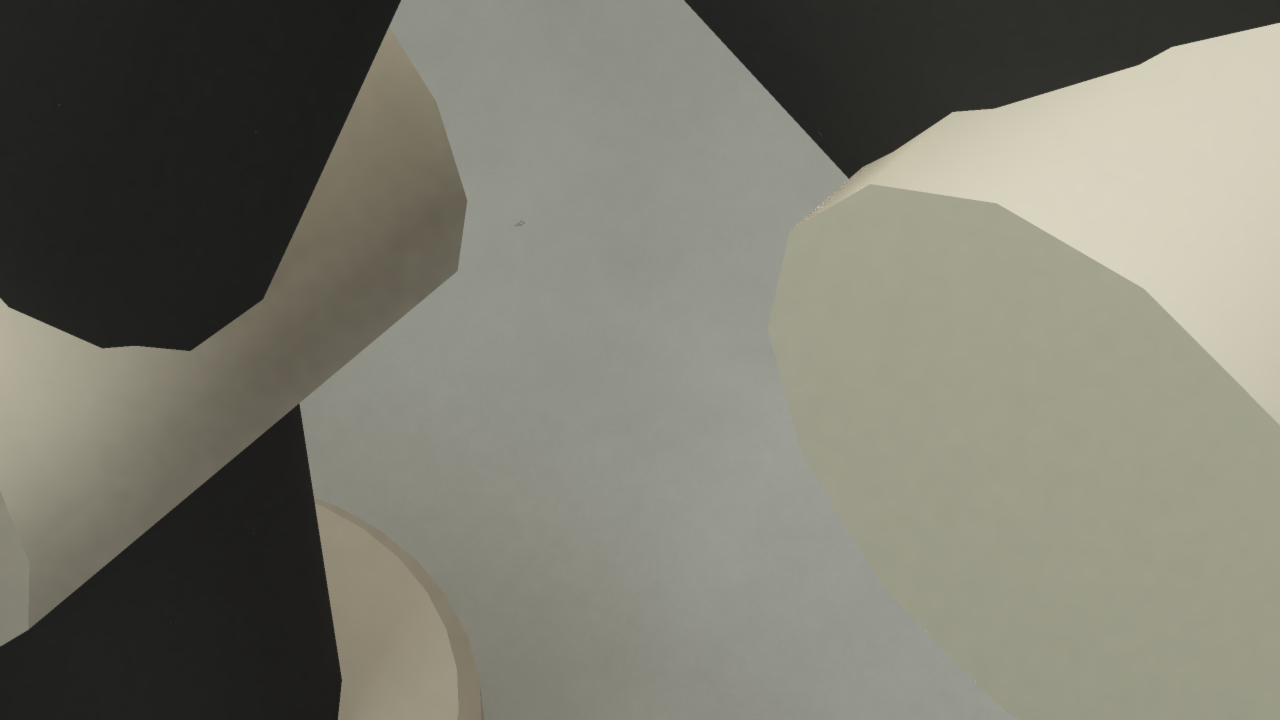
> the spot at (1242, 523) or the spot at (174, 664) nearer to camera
The spot at (1242, 523)
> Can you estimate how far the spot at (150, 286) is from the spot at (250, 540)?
10.0 cm
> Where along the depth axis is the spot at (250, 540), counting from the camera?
89.8 cm
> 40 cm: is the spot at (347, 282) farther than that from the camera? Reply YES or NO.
YES
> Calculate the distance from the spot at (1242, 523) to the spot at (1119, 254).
3.6 cm
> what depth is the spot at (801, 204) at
109.9 cm
